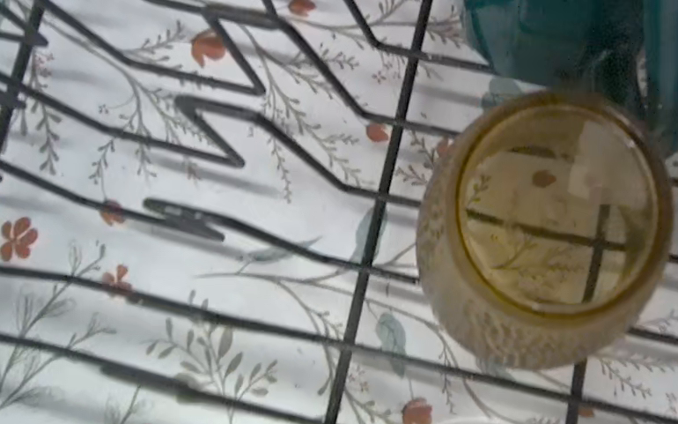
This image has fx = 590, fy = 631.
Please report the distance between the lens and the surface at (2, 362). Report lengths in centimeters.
26.2 centimeters

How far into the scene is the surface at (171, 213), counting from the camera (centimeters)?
25.7 centimeters

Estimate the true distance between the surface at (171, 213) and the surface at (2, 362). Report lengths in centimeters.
8.4 centimeters

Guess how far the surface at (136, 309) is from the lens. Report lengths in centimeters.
25.3 centimeters

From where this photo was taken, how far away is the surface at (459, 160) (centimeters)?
12.8 centimeters

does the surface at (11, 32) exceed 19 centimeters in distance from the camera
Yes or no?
yes

